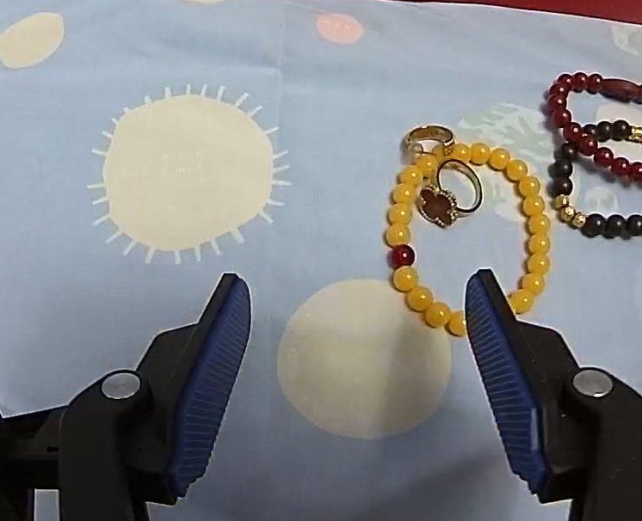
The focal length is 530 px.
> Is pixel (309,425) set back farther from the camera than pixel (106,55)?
Nope
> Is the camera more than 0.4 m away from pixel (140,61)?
Nope
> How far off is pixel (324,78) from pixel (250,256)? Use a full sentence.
Measured point to point, pixel (250,256) and pixel (324,78) are 0.075 m apart.
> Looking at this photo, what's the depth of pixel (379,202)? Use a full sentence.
The scene depth at pixel (379,202) is 0.173 m.
